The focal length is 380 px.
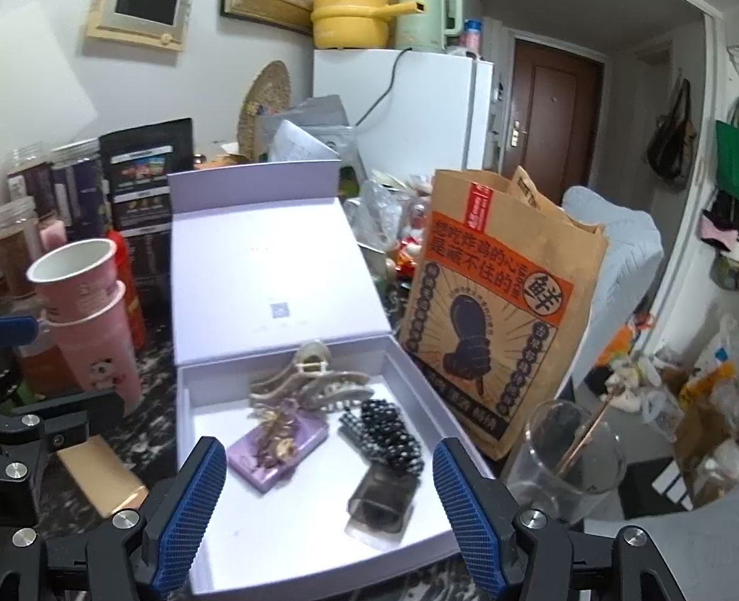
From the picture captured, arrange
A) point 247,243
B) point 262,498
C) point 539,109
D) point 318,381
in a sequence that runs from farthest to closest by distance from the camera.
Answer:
point 539,109 > point 247,243 > point 318,381 > point 262,498

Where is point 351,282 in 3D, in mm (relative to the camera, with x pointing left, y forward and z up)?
(21, 426, 20)

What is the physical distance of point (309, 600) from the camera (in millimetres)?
200

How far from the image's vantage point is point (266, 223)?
452mm

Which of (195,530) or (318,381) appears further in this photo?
(318,381)

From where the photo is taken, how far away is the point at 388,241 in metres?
0.549

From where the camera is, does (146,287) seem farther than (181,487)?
Yes

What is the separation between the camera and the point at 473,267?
0.308m

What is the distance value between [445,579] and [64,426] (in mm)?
272

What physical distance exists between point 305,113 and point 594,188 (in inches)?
134.84

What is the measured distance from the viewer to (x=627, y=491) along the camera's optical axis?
3.296 feet

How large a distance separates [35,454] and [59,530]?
254 millimetres

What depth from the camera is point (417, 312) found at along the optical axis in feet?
1.201

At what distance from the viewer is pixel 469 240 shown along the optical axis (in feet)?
0.998

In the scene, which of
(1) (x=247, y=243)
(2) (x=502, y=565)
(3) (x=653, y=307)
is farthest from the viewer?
(3) (x=653, y=307)

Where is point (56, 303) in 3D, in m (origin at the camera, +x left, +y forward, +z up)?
(0.256, 0.233, 0.005)

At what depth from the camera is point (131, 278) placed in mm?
390

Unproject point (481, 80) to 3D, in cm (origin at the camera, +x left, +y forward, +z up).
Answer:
(-31.1, 86.2, 59.1)

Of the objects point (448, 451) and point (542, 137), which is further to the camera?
point (542, 137)

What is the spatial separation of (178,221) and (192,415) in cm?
24.4

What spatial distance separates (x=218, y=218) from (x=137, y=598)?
0.453m

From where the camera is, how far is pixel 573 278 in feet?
0.796

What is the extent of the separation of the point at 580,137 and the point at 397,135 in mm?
3140
